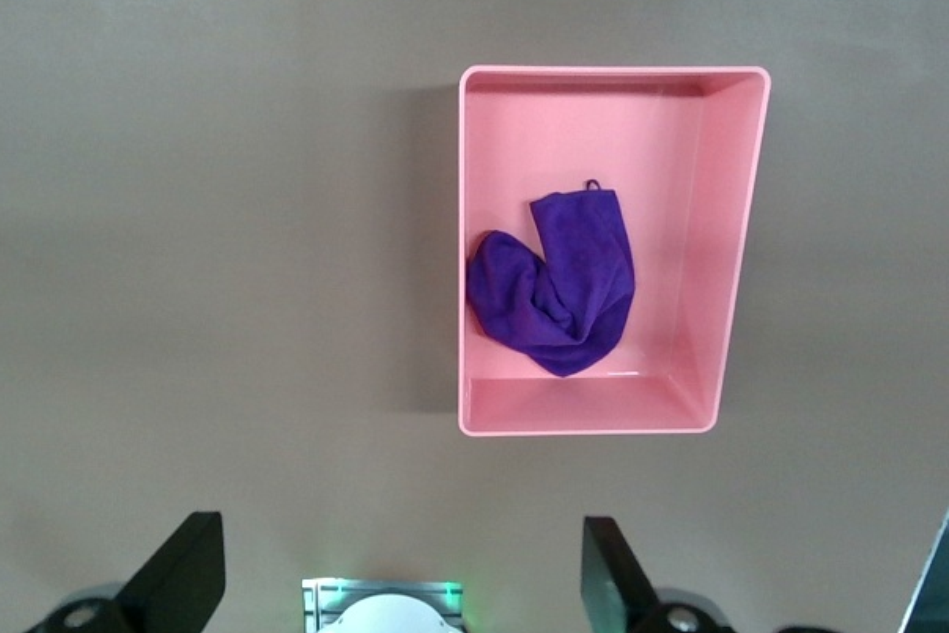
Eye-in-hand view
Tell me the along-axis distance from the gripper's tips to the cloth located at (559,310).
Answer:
Approximately 42.2 cm.
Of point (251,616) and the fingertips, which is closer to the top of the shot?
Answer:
The fingertips.
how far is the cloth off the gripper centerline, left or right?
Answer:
12.0 cm to the right.
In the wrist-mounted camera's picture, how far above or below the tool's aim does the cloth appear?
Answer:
0.7 cm up.
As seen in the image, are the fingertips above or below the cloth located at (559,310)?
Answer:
Below.
